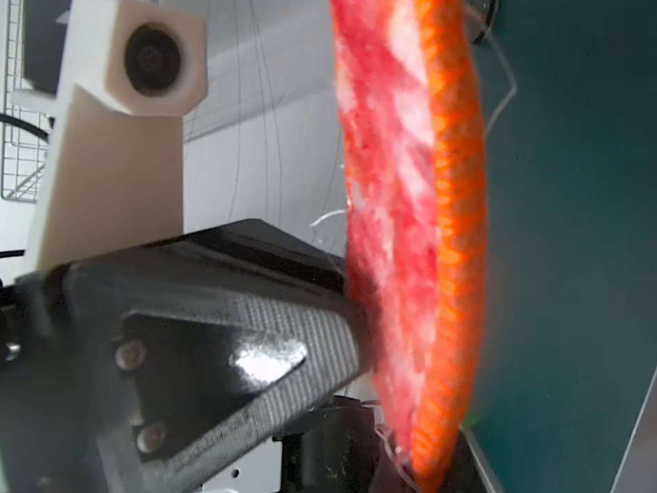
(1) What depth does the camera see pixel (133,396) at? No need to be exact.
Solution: 12 cm or so.
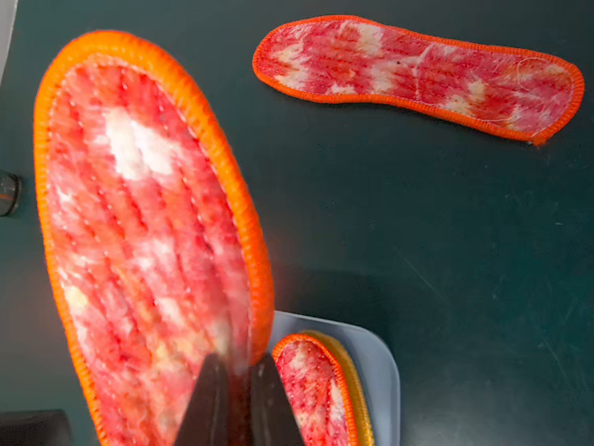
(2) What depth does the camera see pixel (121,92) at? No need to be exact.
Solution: 9 cm or so.
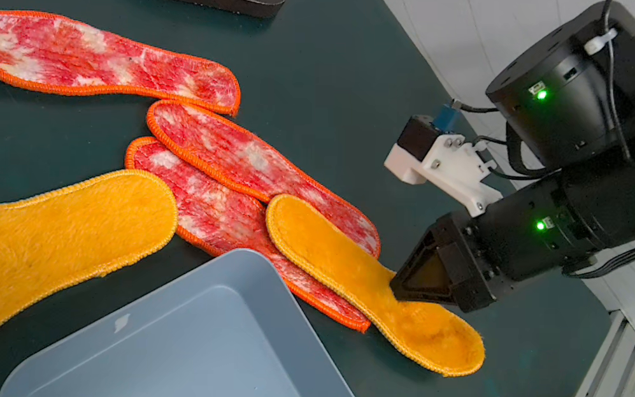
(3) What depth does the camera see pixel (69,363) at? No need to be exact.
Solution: 21 cm or so.
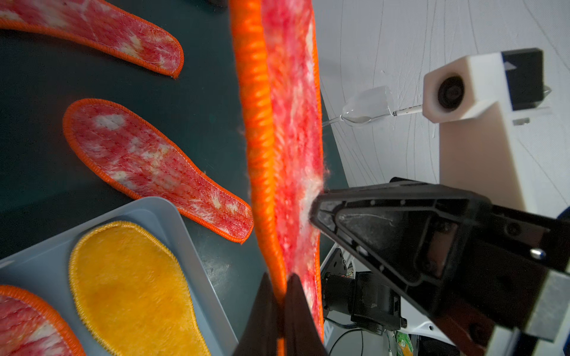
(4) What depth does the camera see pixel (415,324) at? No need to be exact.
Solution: 31 cm or so.
